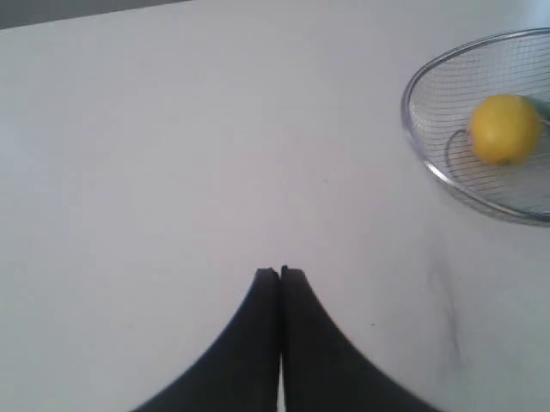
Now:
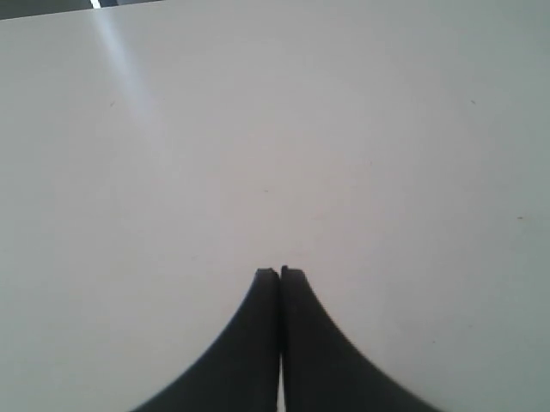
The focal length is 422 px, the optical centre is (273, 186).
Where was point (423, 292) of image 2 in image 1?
out of view
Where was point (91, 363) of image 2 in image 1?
out of view
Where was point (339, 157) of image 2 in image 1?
[209, 271]
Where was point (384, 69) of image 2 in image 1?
[246, 142]
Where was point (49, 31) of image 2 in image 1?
out of view
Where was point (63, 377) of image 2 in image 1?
out of view
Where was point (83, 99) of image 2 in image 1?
out of view
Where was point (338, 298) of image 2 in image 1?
out of view
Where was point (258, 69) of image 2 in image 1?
[113, 147]
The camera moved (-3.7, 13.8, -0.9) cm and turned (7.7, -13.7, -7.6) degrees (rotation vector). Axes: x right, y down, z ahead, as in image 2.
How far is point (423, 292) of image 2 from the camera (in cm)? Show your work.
In image 1: out of view, so can't triangulate
Estimated depth ≈ 25.0 cm
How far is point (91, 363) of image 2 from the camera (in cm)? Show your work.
In image 1: out of view, so can't triangulate
Estimated depth ≈ 24.3 cm
